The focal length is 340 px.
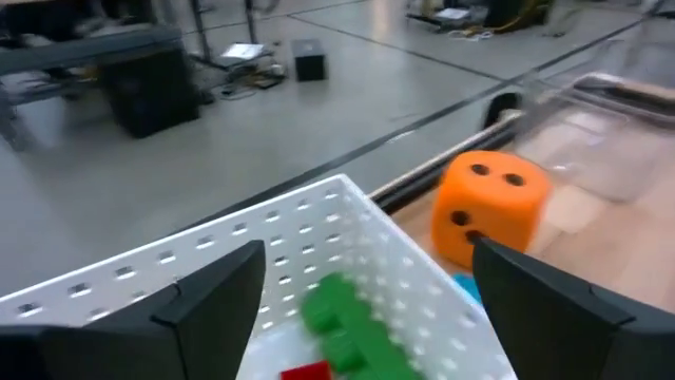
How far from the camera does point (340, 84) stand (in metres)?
2.805

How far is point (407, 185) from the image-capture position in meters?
0.383

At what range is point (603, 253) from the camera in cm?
31.7

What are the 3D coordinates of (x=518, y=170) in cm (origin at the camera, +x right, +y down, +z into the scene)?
(15.1, -1.9, 29.0)

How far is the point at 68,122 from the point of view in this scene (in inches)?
95.85

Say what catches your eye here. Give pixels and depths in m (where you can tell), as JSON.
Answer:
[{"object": "orange die", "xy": [487, 207], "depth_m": 0.265}, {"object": "red brick", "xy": [306, 371]}, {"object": "green brick", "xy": [343, 323], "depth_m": 0.236}]

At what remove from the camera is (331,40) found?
12.238ft

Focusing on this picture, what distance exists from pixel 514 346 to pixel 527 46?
4073 mm

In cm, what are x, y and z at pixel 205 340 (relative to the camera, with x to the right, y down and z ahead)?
(-2.7, 3.0, 6.9)

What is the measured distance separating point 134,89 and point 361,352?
2.378 m

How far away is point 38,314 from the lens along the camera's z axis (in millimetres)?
161

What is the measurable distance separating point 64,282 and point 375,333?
6.94 inches

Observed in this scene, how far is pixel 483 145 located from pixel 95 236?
1.717 meters

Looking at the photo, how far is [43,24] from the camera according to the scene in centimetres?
248.2

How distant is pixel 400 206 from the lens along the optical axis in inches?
14.65

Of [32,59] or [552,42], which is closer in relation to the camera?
[32,59]

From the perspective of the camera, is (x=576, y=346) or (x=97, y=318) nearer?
(x=576, y=346)

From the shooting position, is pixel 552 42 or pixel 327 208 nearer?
pixel 327 208
